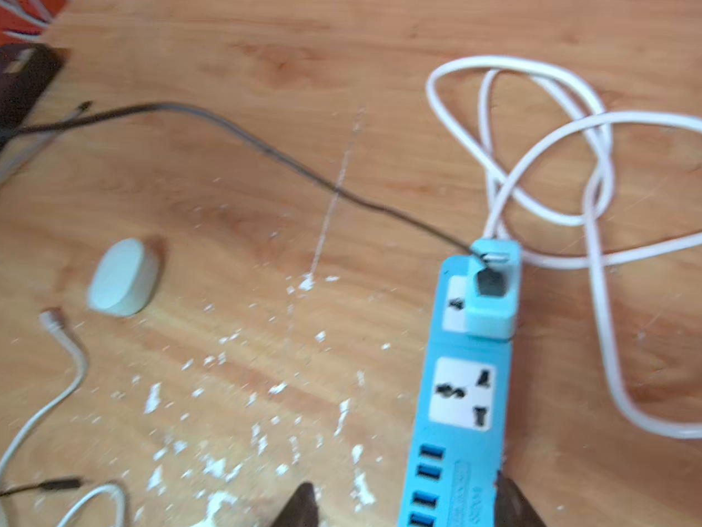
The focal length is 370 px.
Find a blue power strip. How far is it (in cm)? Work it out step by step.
Pixel: (458, 439)
Opposite edges: (417, 406), (506, 421)
Size in the image = √((506 − 417)² + (421 − 406)²) = 90 px
Actual size ≈ 4.9 cm
Depth = focal length × actual size ÷ size in the image = 370 × 4.9 ÷ 90 = 20.1 cm
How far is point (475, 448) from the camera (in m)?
0.198
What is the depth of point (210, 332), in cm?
29.5
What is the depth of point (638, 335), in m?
0.232
